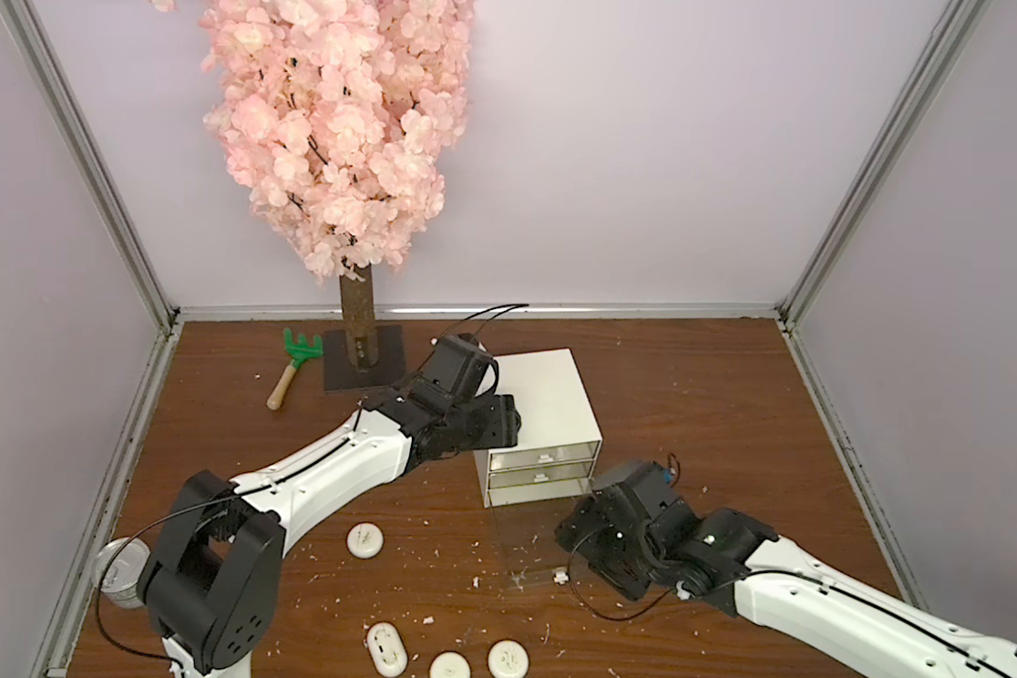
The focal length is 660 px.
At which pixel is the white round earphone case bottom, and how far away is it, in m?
(450, 672), 0.812 m
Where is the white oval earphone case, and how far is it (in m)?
(388, 649), 0.830 m
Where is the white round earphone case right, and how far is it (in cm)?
(508, 657), 82.0 cm
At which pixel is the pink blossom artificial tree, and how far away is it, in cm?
(338, 102), 66.6 cm
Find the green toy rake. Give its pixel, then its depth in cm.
(299, 351), 118.6 cm
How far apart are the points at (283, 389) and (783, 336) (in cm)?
90.7
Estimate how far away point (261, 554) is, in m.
0.473
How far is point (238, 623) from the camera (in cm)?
48.7
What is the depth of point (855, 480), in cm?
105.6
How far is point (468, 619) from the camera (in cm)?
87.4
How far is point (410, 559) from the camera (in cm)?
93.0
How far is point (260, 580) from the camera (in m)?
0.484
